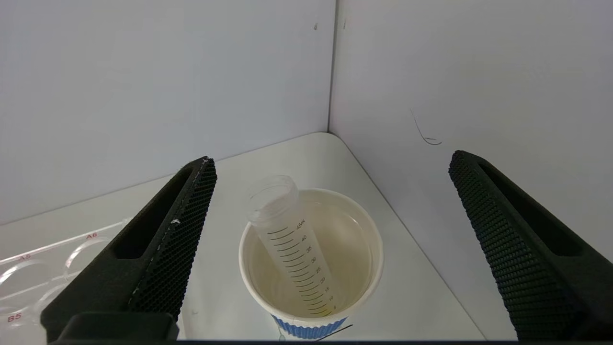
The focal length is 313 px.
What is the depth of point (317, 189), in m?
0.194
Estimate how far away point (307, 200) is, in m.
0.193
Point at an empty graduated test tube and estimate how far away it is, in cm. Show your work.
Pixel: (291, 239)
Edge pixels: (270, 256), (316, 238)
Size in the image = √((316 - 270)² + (256 - 238)²) = 49 px
True size ≈ 2.8 cm
Depth = focal length · true size / size in the image = 313 · 2.8 / 49 = 17.9 cm
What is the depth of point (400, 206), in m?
0.274
